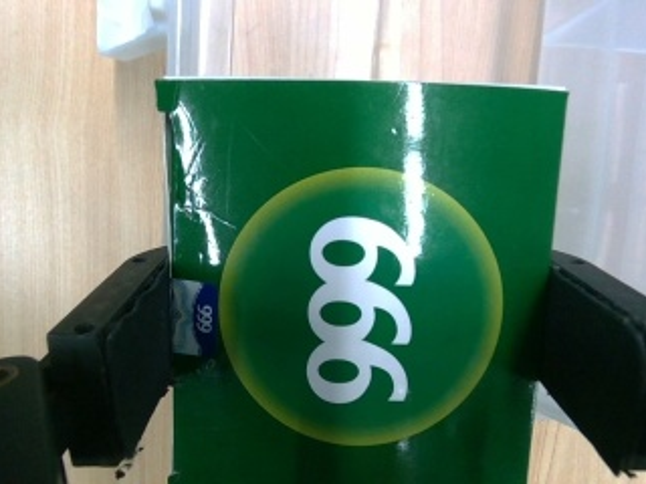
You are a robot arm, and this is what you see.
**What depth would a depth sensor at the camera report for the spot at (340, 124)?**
7.9 centimeters

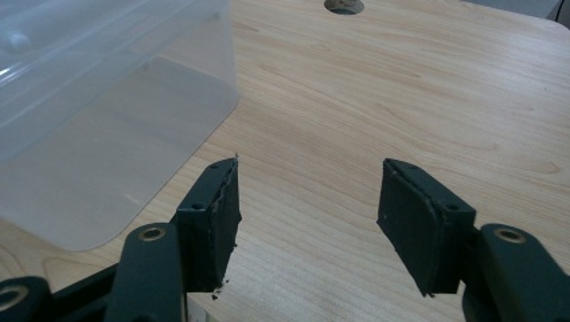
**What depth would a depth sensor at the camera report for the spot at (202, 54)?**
18.5 centimeters

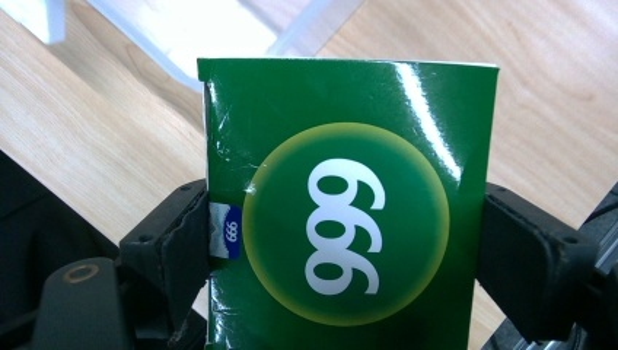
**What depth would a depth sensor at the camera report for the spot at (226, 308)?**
8.9 centimeters

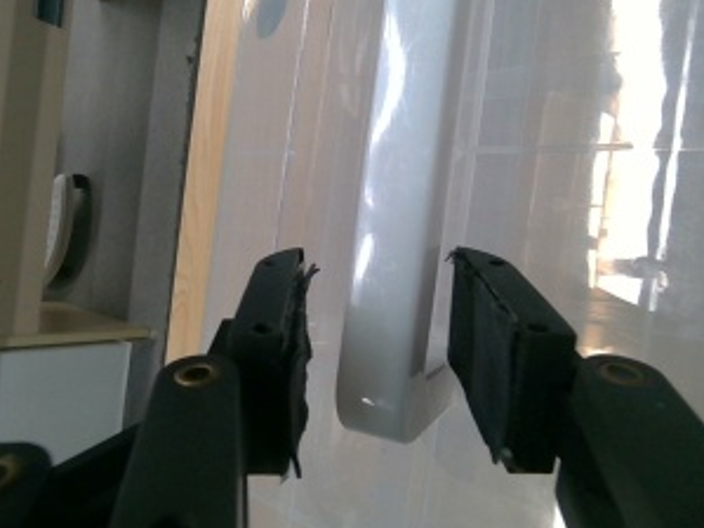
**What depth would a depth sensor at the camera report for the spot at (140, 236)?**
158.2 centimeters

